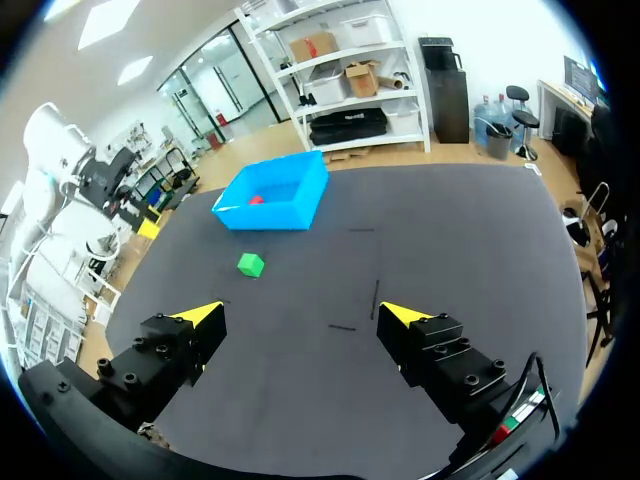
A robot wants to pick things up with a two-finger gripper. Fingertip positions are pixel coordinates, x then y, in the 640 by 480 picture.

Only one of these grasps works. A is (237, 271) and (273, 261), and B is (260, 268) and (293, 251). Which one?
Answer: A

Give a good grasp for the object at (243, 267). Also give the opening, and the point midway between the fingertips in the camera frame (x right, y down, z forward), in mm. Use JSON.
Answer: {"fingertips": [[239, 275], [269, 259]], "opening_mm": 65, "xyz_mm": [-99, 62, 370]}

